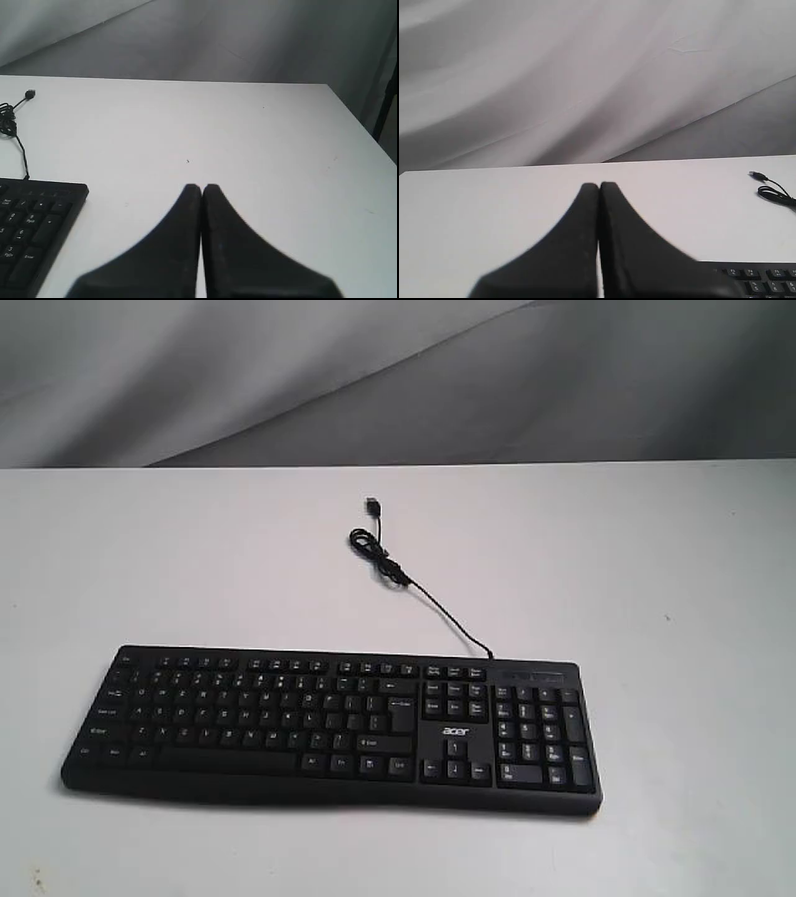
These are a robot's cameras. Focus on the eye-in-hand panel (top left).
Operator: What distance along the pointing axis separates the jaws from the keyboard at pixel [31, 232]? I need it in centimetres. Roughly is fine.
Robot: About 15 centimetres
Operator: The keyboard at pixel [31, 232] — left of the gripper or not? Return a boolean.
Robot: True
